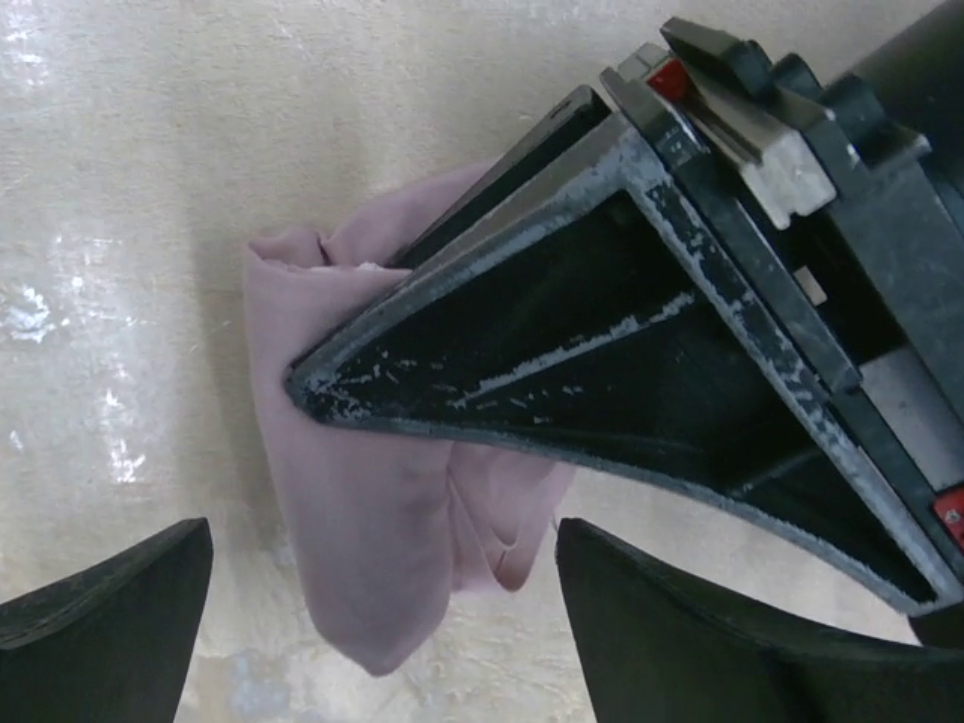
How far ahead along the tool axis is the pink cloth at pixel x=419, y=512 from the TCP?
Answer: That'd be 0.6 cm.
